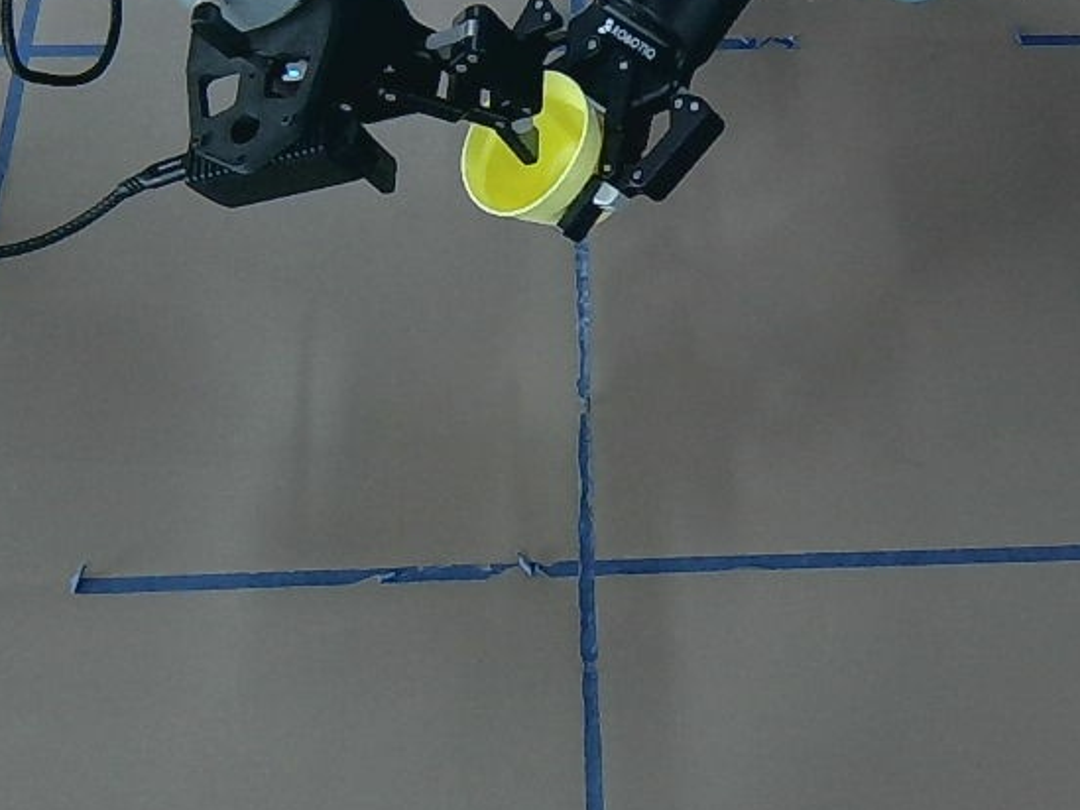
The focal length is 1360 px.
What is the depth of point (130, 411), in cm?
86.1
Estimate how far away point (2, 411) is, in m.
0.856
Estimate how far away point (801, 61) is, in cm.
100.3
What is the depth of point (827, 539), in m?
0.848
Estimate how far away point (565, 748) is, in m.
0.792
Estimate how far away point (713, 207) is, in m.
0.948
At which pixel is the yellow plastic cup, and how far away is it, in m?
(567, 118), 0.768 m
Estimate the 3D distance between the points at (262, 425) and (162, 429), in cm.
6.1
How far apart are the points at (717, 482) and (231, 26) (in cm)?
41.6
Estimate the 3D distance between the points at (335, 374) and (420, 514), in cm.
11.3
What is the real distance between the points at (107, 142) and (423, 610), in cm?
41.3
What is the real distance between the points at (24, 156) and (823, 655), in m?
0.635
